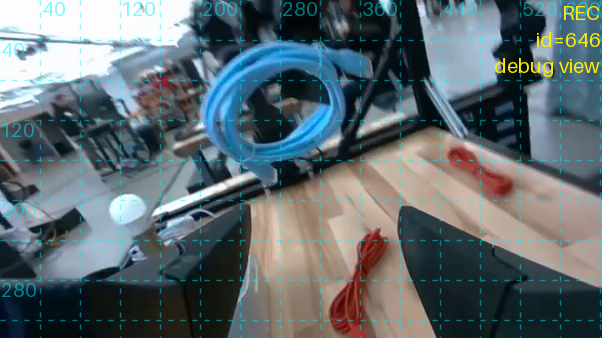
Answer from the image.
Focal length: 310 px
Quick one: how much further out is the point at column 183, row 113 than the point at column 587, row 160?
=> 3508 mm
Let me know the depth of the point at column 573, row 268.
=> 302 mm
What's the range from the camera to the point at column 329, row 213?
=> 550 mm
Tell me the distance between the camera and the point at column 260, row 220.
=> 620 mm
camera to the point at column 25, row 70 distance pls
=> 4342 mm
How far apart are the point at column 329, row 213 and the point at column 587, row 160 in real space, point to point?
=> 1814 mm
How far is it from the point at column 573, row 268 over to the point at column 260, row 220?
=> 478 mm
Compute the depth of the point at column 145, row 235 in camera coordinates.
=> 575 mm
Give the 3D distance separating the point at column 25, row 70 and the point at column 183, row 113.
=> 2179 mm
